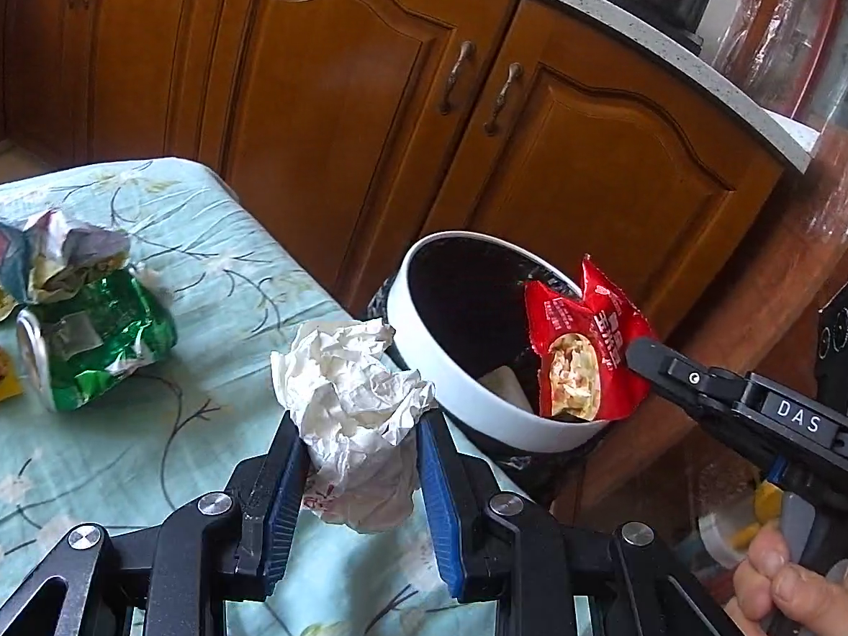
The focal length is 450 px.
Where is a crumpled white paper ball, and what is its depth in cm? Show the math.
Position in the image: (354, 404)
Edge pixels: (301, 437), (436, 405)
Size in pixels = sqrt((436 - 301)^2 + (437 - 405)^2) = 139 px
True size ≈ 3.5 cm
Depth = focal length * true size / size in pixels = 450 * 3.5 / 139 = 11.3 cm
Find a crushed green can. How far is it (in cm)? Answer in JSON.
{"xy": [91, 340], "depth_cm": 19.6}
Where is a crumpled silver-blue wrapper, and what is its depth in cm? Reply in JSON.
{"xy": [48, 253], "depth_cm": 17.6}
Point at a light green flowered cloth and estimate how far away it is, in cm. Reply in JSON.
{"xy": [19, 484], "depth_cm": 15.0}
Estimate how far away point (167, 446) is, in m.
0.194
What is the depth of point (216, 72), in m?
0.673
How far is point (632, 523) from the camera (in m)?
0.065
